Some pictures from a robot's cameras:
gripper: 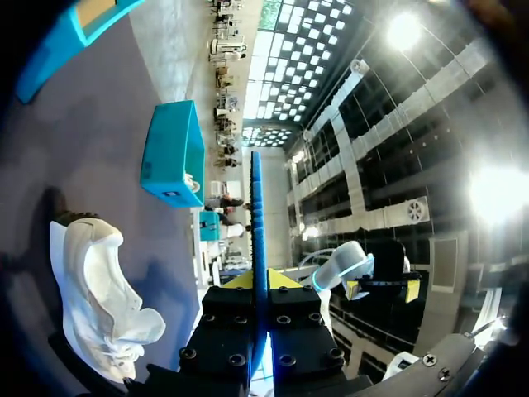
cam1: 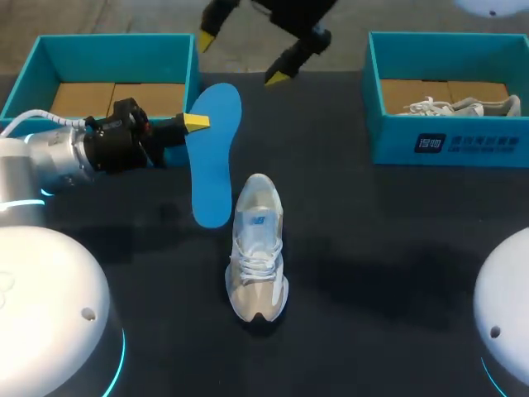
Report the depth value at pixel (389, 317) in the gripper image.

approx. 2.93 m

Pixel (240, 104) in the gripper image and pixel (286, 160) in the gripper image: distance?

approx. 3.09 m

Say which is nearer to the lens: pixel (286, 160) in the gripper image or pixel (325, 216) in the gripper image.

pixel (325, 216) in the gripper image

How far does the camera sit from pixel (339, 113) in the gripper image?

approx. 4.84 m

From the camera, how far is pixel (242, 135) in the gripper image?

approx. 6.88 m

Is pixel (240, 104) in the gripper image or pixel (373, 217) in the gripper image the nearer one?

pixel (373, 217) in the gripper image

